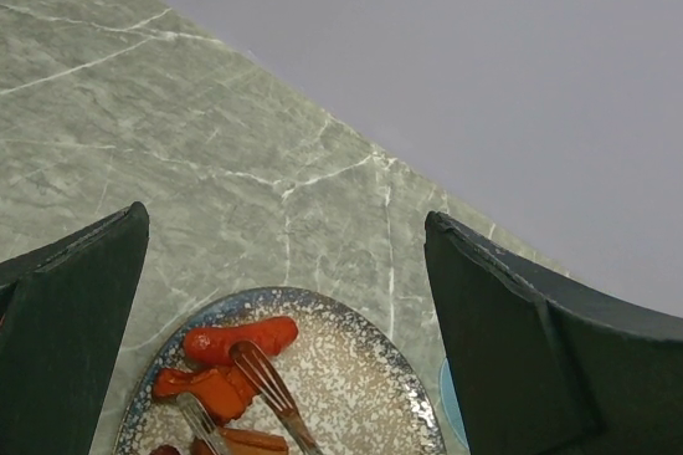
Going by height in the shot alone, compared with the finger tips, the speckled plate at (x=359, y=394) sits lower.
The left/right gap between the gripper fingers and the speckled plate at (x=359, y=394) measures 2.1 inches right.
